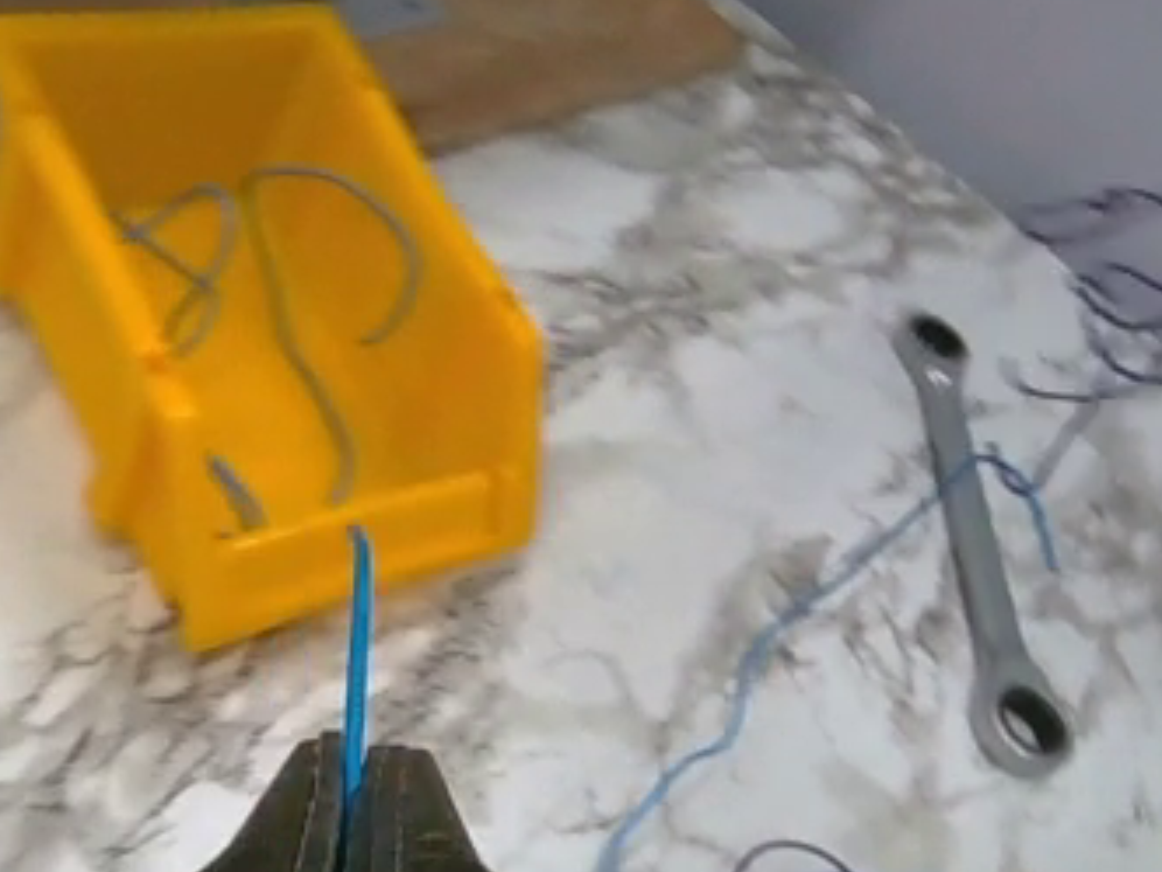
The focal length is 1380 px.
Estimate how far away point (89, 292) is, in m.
0.373
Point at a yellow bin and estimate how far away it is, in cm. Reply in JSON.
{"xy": [295, 358], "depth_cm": 46.1}
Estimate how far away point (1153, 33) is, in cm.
65.1
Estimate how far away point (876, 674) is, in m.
0.483
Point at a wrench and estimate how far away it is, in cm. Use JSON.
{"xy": [1020, 719], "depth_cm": 49.4}
